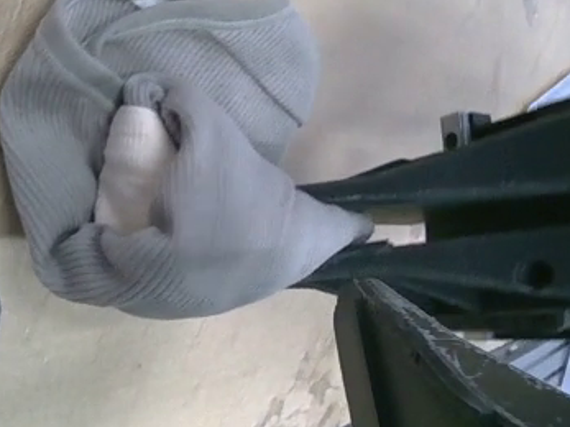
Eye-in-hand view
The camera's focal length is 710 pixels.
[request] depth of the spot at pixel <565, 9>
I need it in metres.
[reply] 0.507 metres
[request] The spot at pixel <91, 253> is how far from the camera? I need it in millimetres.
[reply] 161 millimetres
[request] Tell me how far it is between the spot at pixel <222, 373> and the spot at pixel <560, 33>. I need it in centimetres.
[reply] 37.8 centimetres
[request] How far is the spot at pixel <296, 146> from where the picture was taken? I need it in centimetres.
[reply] 26.7 centimetres
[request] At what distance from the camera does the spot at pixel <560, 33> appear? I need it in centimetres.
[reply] 51.2 centimetres
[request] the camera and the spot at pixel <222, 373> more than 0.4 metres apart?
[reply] No
